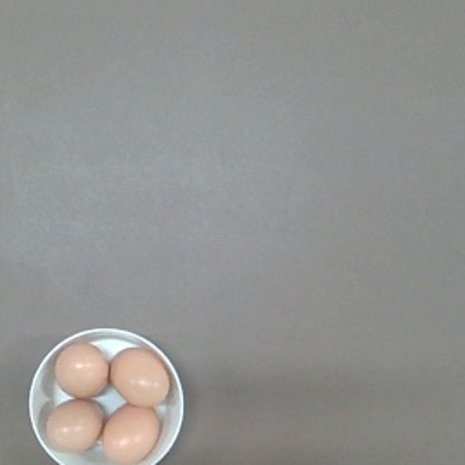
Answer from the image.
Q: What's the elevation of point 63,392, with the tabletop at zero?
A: 3.6 cm
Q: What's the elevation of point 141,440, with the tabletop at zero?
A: 4.9 cm
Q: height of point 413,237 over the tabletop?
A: 0.0 cm
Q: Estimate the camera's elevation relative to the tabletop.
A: 55.3 cm
